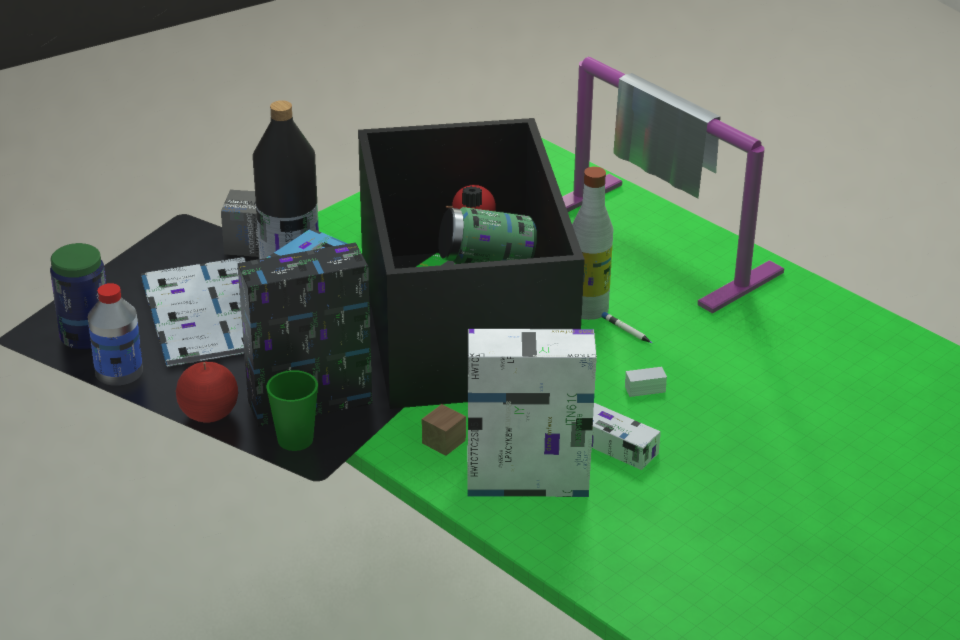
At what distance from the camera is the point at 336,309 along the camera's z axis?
2.475 metres

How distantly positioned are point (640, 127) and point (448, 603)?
3.753ft

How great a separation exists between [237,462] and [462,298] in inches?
59.77

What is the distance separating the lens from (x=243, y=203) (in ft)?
9.365

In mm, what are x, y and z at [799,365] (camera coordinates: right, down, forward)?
(449, 64, 2666)

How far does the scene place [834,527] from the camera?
2388 millimetres

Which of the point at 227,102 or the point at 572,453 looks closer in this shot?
the point at 572,453

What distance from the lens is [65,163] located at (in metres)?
4.864

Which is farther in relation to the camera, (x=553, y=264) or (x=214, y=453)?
(x=214, y=453)

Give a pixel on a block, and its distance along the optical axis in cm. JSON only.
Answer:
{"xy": [645, 381], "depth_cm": 259.4}

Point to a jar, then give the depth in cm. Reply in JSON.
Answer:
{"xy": [485, 236], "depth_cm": 256.1}

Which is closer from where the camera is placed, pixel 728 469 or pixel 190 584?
pixel 728 469

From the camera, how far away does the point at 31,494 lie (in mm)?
3807

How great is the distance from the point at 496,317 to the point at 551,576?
382 millimetres

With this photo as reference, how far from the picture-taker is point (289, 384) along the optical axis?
2.501 metres

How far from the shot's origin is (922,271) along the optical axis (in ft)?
14.743

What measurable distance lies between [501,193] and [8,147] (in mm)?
2449

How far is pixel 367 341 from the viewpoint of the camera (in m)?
2.521

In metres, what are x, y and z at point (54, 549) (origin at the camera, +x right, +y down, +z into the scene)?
(-0.824, 0.444, 3.675)
